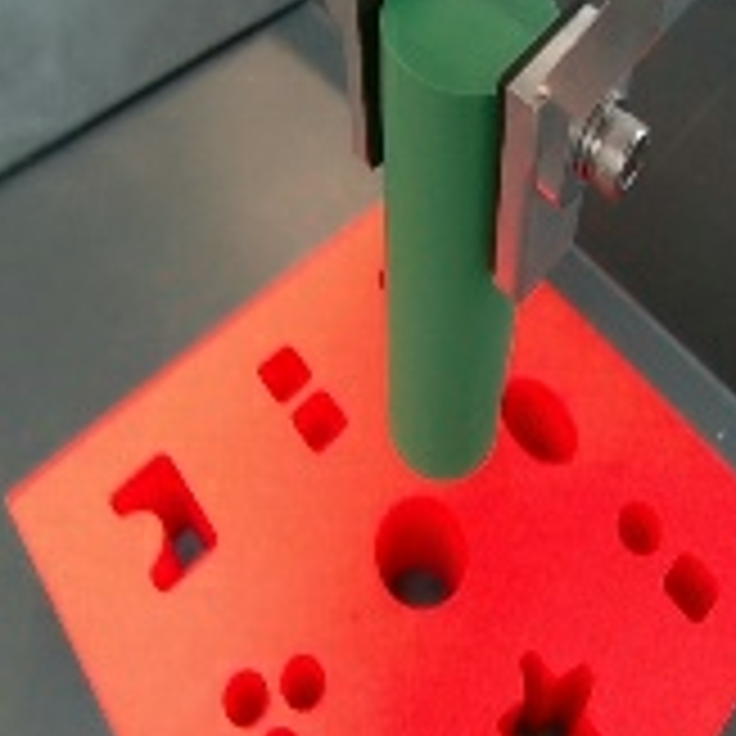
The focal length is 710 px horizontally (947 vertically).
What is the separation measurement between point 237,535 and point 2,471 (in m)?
0.143

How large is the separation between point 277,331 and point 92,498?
0.302 feet

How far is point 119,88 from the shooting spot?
46.4 cm

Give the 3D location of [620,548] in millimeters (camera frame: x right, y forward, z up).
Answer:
(99, 271, -53)

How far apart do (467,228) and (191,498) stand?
0.189 m

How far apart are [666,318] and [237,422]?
0.775 ft

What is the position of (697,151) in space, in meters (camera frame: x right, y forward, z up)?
(0.164, 0.335, 0.081)

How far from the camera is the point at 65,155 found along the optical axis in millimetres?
449

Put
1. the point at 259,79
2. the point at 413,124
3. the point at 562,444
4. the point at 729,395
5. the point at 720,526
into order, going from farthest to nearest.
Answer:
the point at 259,79
the point at 729,395
the point at 562,444
the point at 720,526
the point at 413,124

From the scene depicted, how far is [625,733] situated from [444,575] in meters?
0.090

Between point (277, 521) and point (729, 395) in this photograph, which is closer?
point (277, 521)

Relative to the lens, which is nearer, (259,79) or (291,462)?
(291,462)

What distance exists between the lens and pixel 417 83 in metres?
0.119

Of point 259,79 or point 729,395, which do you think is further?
point 259,79

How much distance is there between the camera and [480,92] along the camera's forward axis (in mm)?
116

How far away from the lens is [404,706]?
0.809ft

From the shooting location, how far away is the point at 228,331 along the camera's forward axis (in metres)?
0.323

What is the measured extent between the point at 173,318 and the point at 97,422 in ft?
0.188

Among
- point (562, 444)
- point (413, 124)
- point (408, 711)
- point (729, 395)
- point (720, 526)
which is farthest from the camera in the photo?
point (729, 395)

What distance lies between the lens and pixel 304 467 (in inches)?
11.44

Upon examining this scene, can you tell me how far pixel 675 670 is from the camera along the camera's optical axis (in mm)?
249

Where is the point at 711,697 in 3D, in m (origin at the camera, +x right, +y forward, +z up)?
(0.122, 0.244, -0.088)

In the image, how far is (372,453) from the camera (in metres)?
0.293
